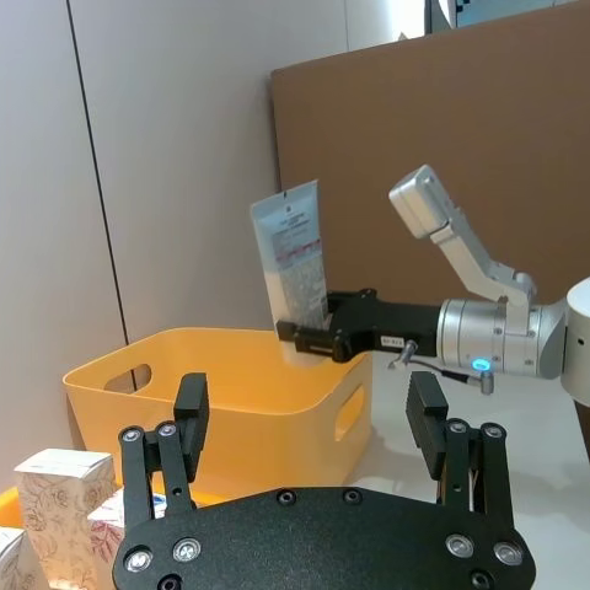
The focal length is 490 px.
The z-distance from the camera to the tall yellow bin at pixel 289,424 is 0.38 m.
